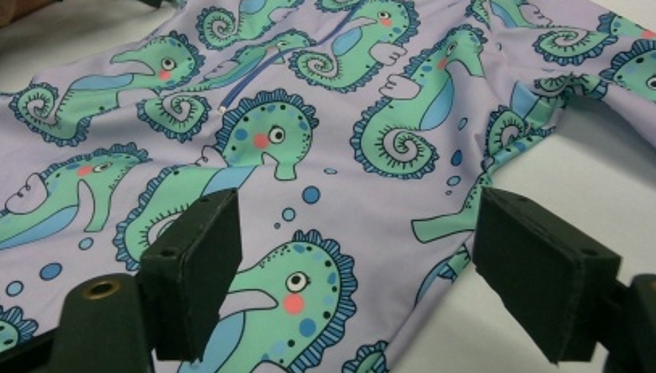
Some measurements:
How far off is point 142,12 from whoever took this picture? Measure in centimetres. A rough figure will do. Spell it out.

Thirty centimetres.

When you look at this photo, can you tell me which of the two, point 490,142 or point 45,152, is positioned farther away from the camera that took it?

Point 45,152.

Measure point 413,23 to point 45,152, straight line. Measure in centimetres. A rough figure will do. Spell it out.

Twenty-five centimetres.

Point 568,155: less than 36 centimetres from camera? (Y/N)

Y.

Based on this photo, what's the distance between point 84,165 and point 568,155? Measure in centimetres. A rough figure will do. Spell it out.

Twenty-five centimetres.

Length of the straight line joining point 142,12 and point 490,142? Measure in centimetres. A rough figure will do. Spell it out.

Thirty centimetres.

